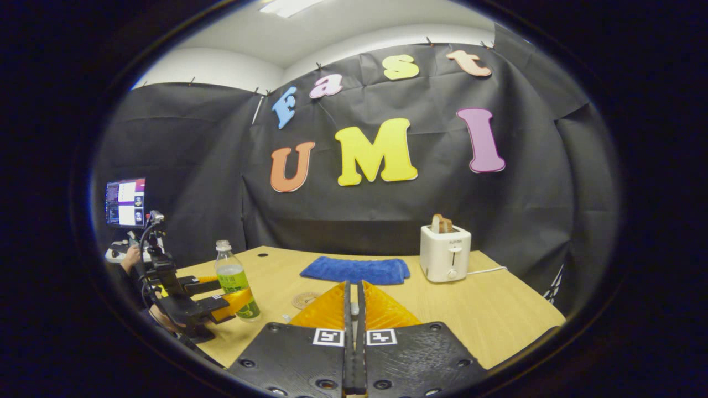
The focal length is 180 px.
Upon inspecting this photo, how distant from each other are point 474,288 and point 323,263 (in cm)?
52.7

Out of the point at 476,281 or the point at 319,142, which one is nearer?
the point at 476,281

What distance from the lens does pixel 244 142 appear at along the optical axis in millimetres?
1040

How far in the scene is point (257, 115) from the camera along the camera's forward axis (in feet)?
3.530

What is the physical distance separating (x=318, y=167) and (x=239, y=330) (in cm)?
79.4

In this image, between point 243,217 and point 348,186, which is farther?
point 243,217

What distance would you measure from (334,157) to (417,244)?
55.5 cm

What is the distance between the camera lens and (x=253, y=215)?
1.058 meters

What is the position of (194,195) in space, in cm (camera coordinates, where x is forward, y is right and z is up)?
(81.8, -96.7, 14.4)

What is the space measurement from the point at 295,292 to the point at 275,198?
0.662m

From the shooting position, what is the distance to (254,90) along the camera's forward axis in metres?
1.030

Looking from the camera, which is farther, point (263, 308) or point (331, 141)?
point (331, 141)

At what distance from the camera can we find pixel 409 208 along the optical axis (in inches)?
25.61

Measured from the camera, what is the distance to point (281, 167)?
0.935m

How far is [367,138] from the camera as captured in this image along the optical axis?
71.1cm

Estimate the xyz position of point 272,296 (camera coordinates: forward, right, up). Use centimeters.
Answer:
(42.0, -21.2, -24.8)

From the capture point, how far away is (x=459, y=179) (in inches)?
21.38

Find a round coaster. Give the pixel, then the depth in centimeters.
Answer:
(305, 300), 40.3 centimeters
